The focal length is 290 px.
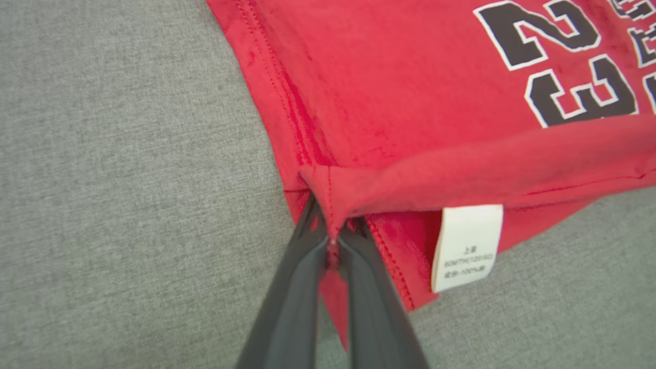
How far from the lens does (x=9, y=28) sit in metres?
0.12

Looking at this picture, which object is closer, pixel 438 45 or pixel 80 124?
pixel 80 124

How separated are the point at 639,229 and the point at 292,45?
8.30 inches

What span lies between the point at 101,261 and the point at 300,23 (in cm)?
13.5

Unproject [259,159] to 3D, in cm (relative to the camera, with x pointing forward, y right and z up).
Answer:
(12.2, -3.0, 1.1)

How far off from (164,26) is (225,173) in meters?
0.08

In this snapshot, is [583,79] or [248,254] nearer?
[248,254]

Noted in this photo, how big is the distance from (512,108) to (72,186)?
0.691ft

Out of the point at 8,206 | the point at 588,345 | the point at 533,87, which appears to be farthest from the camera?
the point at 533,87

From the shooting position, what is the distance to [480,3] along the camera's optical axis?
0.17 m

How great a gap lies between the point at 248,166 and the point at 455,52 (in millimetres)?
127

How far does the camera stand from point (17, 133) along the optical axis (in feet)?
0.36

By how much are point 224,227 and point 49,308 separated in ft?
0.23

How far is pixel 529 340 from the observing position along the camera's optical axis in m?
0.13

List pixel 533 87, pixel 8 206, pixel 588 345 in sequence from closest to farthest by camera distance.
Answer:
pixel 8 206 → pixel 588 345 → pixel 533 87

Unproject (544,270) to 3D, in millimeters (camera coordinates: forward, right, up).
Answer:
(135, 104, -41)

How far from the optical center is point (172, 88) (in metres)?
0.12

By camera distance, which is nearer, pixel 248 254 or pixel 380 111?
pixel 248 254

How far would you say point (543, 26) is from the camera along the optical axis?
0.17 metres

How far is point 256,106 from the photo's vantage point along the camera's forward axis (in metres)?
0.13

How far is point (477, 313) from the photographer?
12.6 centimetres

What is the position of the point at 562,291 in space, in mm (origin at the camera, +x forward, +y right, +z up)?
(135, 113, -51)

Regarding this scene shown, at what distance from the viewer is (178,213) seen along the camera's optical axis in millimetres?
112
